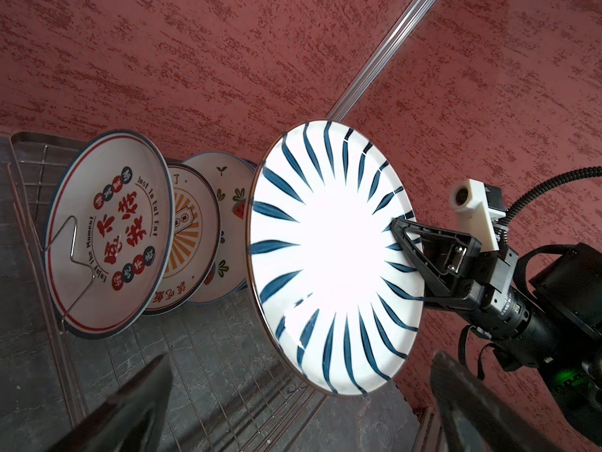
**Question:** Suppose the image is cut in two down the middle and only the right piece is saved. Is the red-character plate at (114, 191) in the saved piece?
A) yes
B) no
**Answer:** B

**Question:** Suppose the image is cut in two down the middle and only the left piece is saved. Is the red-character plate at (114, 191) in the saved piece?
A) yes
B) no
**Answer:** A

